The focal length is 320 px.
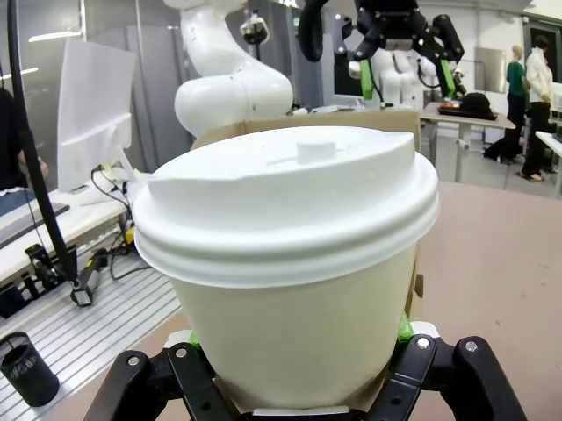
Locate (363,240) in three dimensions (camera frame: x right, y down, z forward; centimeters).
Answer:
(1.6, 0.5, 6.2)

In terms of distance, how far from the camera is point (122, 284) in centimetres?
66.5

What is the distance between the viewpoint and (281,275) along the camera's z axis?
0.062m

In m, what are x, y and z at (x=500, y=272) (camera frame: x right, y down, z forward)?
(0.293, 0.074, 0.355)

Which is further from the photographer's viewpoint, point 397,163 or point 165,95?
point 165,95

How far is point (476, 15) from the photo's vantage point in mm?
4162

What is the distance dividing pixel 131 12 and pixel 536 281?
13.218ft

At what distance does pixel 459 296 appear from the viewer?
327 mm

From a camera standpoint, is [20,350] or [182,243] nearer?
[182,243]

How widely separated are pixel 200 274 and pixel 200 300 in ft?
0.040

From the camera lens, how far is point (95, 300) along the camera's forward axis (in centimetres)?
61.2

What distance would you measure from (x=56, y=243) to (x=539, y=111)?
14.221ft

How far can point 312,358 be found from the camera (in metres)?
0.078

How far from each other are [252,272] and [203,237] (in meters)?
0.013

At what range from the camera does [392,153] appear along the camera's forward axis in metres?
0.067

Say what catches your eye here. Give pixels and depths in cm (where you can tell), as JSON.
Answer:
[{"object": "lidded cup", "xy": [290, 280], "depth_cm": 6.2}, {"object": "carrier panel", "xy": [386, 122]}]

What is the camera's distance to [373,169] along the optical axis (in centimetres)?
6.5

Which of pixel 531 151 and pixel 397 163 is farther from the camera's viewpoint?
pixel 531 151
